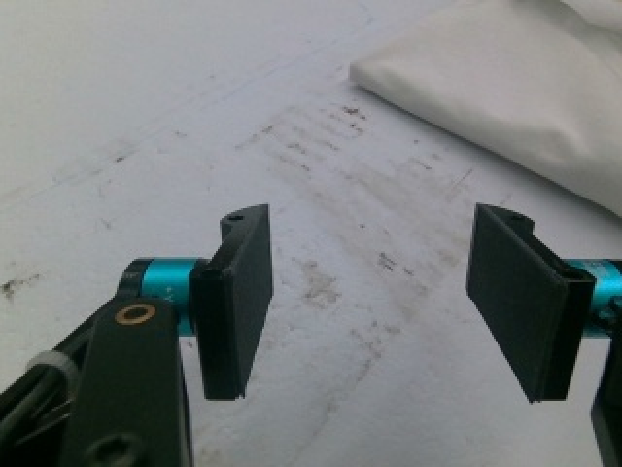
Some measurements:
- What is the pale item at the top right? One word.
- Cloth
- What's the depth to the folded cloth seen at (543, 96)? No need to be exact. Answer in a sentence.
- From the lens, the folded cloth seen at (543, 96) is about 9in away.
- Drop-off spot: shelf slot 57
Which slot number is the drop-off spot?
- Shelf slot 57
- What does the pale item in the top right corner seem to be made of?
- It seems to be made of fabric.
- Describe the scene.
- A gripper with two black jaws is held open over a white surface marked with dark scuffs and smudges. A piece of pale fabric lies at the upper right. Nothing is between the jaws.
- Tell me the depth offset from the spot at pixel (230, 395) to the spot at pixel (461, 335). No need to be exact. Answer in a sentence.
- Relative to the camera, the spot at pixel (461, 335) is deeper than the spot at pixel (230, 395) by 3in.
